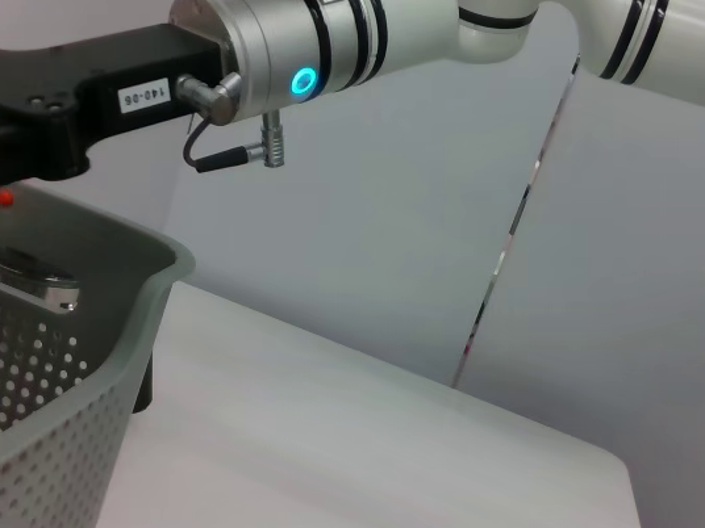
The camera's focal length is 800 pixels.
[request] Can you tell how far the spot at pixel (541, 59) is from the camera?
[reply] About 86.7 cm.
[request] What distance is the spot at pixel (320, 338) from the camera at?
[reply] About 91.0 cm.
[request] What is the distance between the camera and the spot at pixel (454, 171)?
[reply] About 90.6 cm.
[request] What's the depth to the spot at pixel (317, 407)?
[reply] About 73.8 cm.
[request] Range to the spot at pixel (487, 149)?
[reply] About 89.5 cm.
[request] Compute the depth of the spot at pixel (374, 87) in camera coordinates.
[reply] About 90.2 cm.
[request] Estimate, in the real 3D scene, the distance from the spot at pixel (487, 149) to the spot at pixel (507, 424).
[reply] About 30.2 cm.
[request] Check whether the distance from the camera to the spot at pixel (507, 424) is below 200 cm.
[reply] Yes.
